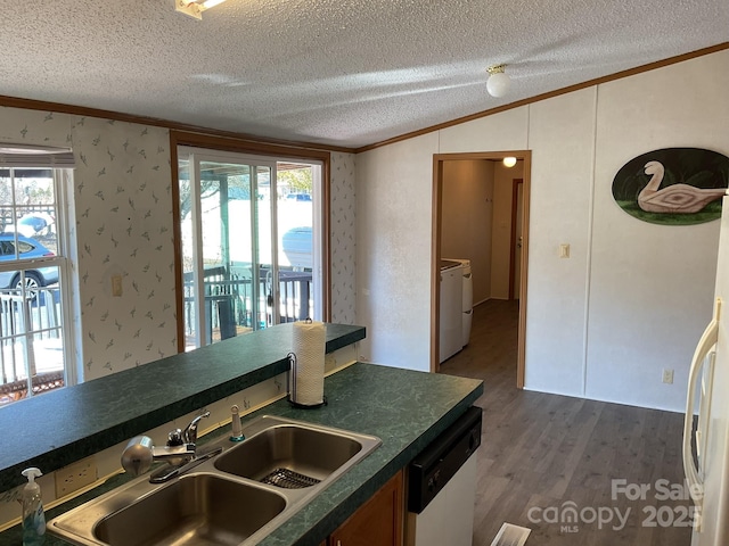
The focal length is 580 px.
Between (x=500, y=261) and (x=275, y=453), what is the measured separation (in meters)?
7.97

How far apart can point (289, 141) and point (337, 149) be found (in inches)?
26.4

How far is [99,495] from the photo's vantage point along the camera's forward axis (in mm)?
1482

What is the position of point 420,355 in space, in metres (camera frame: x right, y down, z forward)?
(0.54, 0.78, 5.47)

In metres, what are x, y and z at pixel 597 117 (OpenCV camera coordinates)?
(1.81, -1.21, 4.47)

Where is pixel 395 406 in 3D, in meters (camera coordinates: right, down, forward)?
(0.12, 0.50, 2.13)

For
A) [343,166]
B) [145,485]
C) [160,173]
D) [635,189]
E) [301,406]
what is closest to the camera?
[145,485]

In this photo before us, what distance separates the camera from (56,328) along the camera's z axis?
3.24m

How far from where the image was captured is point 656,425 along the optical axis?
4145 millimetres

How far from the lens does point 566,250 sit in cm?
468

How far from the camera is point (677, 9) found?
3055 millimetres

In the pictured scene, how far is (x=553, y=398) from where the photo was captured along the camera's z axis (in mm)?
4723

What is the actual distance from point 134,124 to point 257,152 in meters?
1.17

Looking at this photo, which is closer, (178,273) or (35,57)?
(35,57)

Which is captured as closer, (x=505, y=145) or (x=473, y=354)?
(x=505, y=145)

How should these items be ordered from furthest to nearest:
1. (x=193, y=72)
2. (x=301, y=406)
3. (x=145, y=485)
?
1. (x=193, y=72)
2. (x=301, y=406)
3. (x=145, y=485)

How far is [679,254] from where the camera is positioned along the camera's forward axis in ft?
14.1

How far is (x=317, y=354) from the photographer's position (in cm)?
215

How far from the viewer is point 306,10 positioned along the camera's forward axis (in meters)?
2.29

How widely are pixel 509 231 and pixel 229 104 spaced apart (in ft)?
22.2

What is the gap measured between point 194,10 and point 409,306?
379 cm

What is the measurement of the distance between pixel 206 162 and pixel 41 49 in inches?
73.1

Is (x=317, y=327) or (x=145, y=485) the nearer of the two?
(x=145, y=485)
